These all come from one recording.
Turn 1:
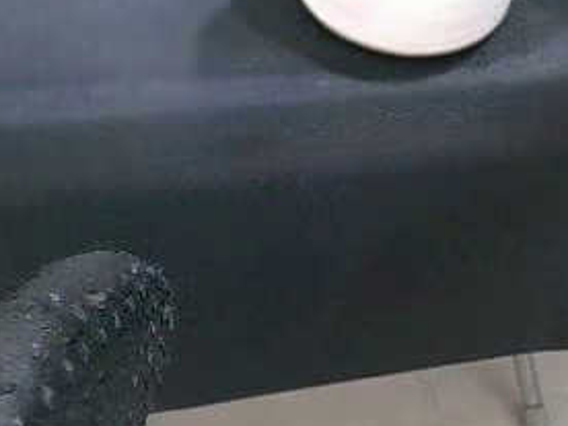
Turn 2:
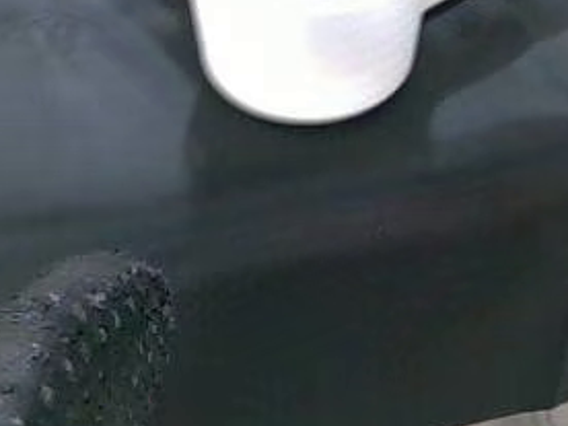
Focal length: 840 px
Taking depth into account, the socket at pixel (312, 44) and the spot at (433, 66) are 4.6 cm apart.
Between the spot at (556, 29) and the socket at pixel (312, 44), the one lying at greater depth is the spot at (556, 29).
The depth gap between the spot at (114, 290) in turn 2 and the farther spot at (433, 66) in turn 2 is 12.5 cm.
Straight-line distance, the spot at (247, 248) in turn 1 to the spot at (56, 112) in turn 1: 5.5 cm.
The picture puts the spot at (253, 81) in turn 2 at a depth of 19.3 cm.
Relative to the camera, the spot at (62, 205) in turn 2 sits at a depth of 19.7 cm.
